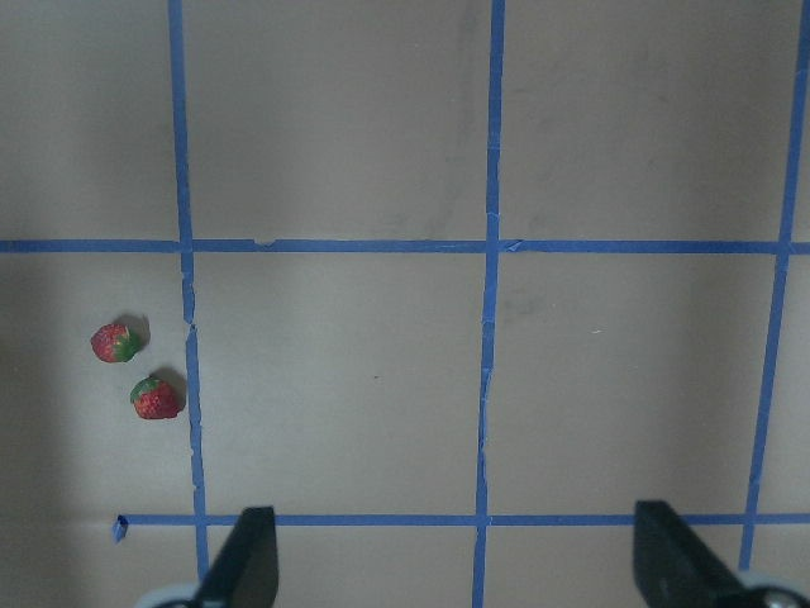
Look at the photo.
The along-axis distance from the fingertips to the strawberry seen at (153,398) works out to 11.6 inches.
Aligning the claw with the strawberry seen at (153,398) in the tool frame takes 8.4 inches left and 1.8 inches down.
